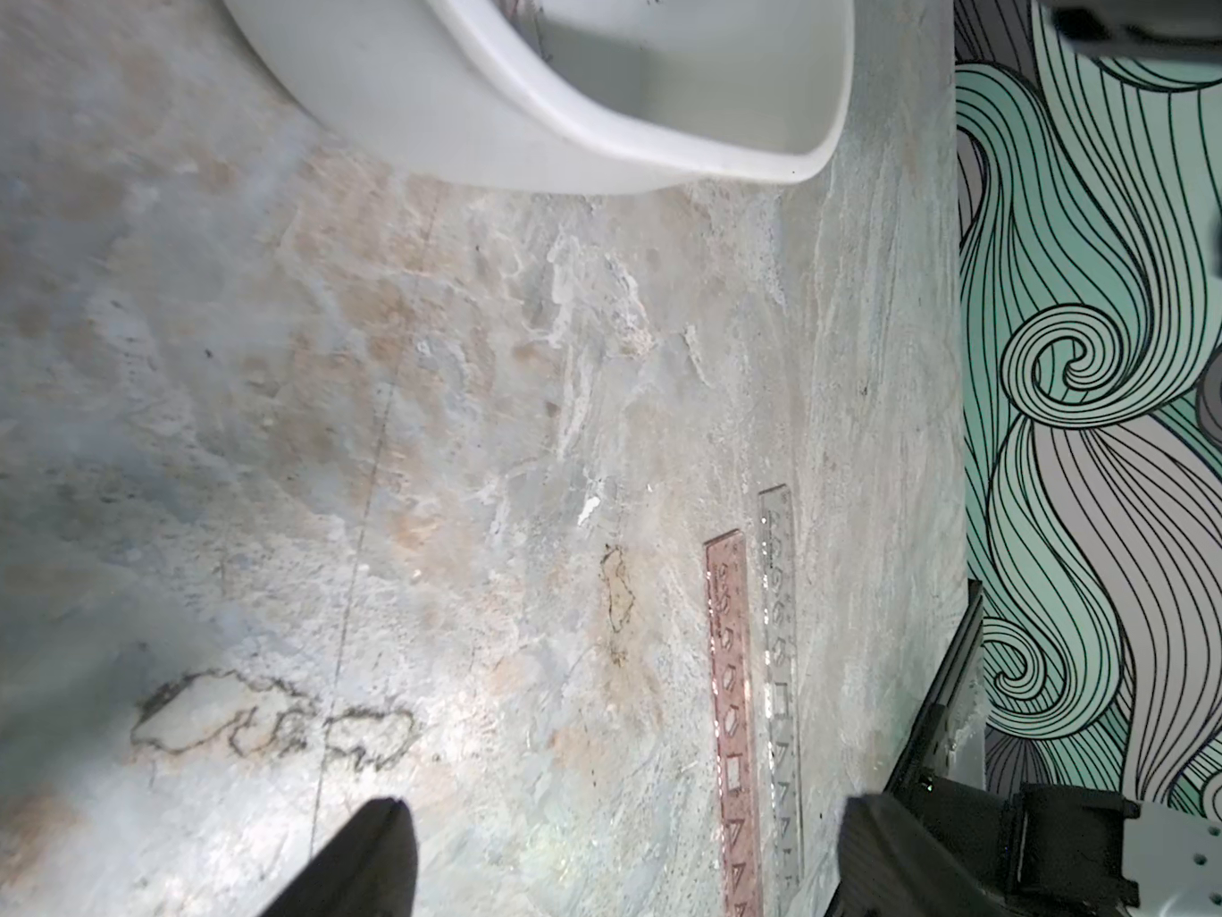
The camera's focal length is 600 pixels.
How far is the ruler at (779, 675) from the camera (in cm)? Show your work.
Real size ≈ 21.2 cm
Endpoints: (774, 487), (787, 910)
Size in the image = √((787 − 774)² + (910 − 487)²) = 423 px
Depth = focal length × real size ÷ size in the image = 600 × 21.2 ÷ 423 = 30.1 cm
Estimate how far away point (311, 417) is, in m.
0.128
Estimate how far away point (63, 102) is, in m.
0.097
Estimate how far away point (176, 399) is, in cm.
11.0
